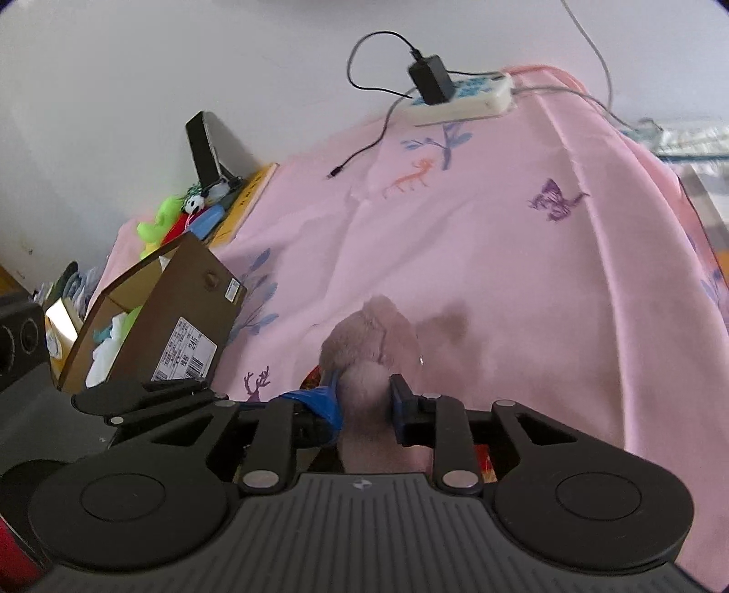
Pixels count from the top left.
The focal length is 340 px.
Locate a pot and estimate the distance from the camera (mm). Not visible
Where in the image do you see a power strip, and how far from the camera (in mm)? (460, 98), 401mm
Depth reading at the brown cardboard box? Around 289mm
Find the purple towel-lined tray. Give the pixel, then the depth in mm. Can't see any purple towel-lined tray
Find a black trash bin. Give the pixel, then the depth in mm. Not found
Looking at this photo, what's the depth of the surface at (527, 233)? Around 253mm
